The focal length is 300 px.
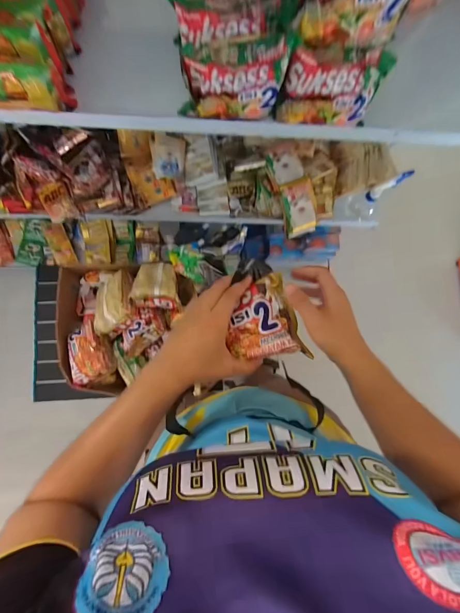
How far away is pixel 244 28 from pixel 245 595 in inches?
23.01

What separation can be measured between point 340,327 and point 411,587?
0.771 ft

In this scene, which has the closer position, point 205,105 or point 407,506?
point 407,506

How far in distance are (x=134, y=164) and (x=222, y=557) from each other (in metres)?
0.871

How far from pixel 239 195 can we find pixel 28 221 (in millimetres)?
847

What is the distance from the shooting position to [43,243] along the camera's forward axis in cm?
114.6

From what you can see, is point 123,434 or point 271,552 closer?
point 271,552

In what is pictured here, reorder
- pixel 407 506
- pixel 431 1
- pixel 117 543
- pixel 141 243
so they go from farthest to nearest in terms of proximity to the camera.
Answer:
pixel 141 243
pixel 431 1
pixel 407 506
pixel 117 543

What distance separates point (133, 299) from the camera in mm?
641

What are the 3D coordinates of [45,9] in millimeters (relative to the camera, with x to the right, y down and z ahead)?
(-243, -392, 395)

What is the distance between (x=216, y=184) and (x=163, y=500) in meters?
0.770

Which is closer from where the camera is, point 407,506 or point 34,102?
point 407,506

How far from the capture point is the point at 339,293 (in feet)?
1.216

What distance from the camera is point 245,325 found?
0.367 meters

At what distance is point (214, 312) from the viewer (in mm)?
349

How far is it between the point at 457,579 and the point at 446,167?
222.3cm

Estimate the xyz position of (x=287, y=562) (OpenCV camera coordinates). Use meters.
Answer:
(0.035, 0.156, 0.183)

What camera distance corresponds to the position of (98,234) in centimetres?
114.8

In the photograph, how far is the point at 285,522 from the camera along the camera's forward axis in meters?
0.202

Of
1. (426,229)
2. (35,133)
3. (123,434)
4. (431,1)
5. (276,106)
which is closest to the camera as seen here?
(123,434)

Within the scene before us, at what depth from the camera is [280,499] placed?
217 mm

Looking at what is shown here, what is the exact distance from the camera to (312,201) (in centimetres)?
81.1

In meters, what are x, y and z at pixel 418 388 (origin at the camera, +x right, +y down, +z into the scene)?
(0.714, 0.310, 1.138)
